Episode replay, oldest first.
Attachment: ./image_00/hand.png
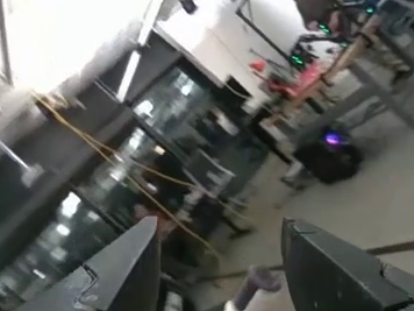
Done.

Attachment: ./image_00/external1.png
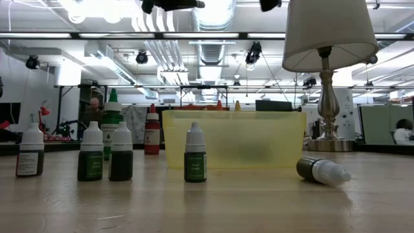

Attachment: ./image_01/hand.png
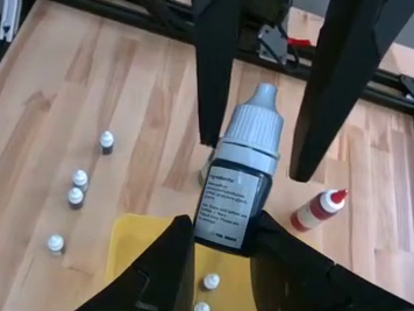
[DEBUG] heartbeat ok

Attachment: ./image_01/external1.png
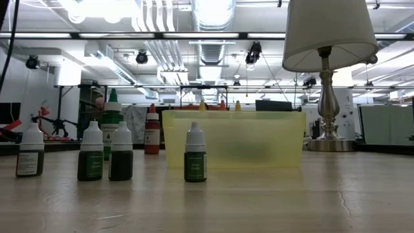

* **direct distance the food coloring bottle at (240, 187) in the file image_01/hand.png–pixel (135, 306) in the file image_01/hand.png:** 0.05 m
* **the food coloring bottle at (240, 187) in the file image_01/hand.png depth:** 0.10 m
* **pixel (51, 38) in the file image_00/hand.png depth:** 3.53 m
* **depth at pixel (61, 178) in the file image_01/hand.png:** 0.51 m
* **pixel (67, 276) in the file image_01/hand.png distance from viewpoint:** 0.45 m
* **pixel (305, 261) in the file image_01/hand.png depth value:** 0.08 m
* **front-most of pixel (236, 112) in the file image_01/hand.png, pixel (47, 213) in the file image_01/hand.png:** Pixel (236, 112) in the file image_01/hand.png
